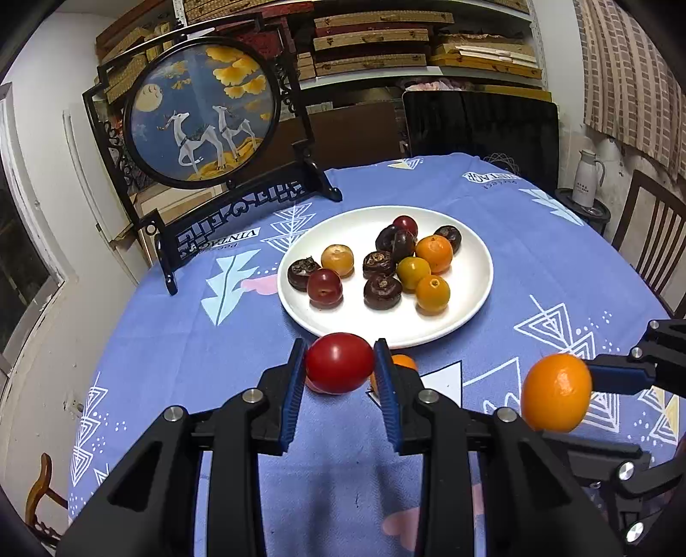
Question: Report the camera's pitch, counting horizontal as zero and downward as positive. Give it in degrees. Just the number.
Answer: 40

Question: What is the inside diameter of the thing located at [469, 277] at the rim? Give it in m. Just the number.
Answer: 0.25

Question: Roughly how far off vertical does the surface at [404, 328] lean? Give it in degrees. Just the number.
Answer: 89

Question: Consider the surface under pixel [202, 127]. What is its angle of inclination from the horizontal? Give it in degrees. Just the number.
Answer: 88

